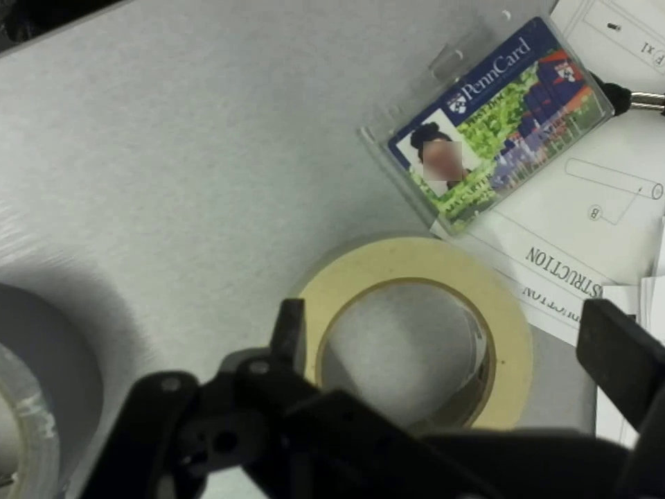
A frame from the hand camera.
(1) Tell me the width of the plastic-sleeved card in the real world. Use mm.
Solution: 56 mm
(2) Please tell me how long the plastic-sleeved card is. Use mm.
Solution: 89 mm
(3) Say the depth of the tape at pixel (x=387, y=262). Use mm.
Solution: 214 mm
